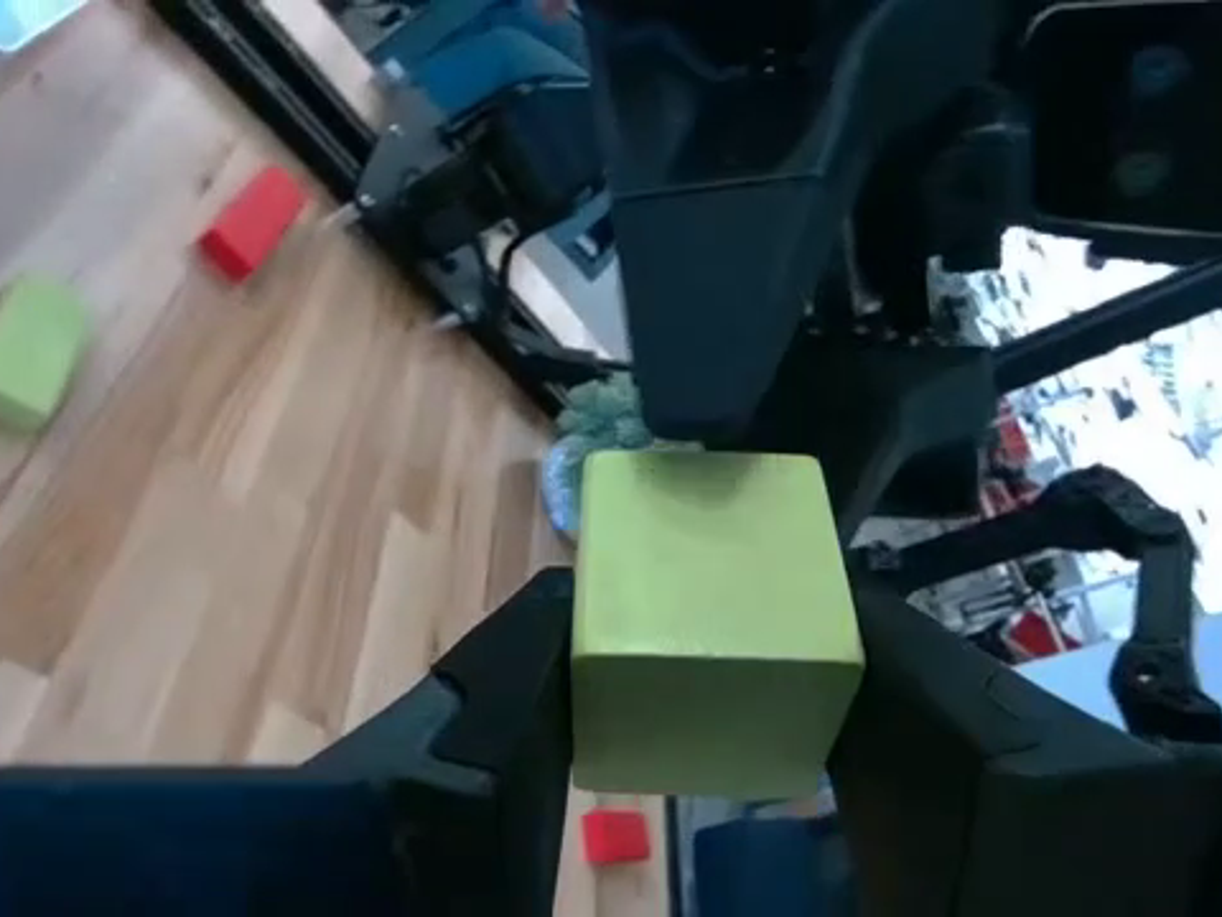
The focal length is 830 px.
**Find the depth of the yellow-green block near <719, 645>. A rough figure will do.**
82mm

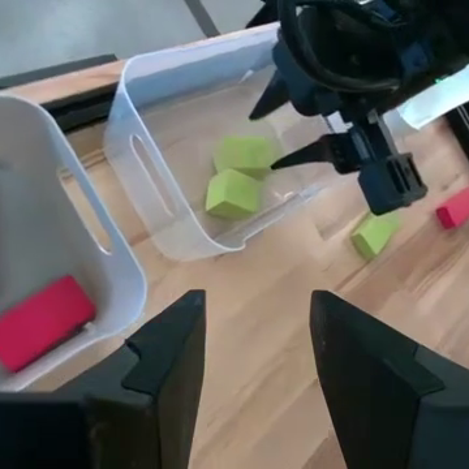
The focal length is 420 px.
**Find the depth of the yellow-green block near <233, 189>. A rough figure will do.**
332mm

